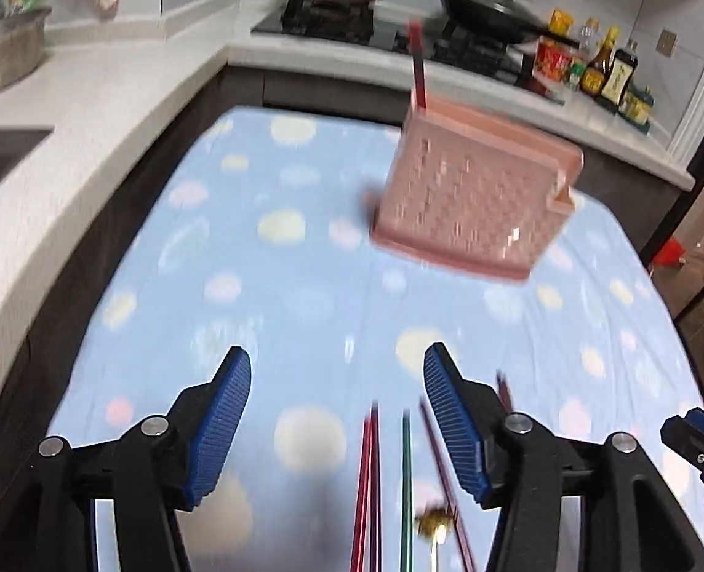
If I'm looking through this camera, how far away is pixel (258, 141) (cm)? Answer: 45.0 cm
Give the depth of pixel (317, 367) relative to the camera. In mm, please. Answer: 275 mm
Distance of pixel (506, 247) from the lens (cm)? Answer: 35.4 cm
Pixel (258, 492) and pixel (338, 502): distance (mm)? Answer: 50 mm
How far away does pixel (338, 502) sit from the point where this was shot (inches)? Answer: 8.5 in
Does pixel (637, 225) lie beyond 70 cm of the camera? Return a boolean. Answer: true
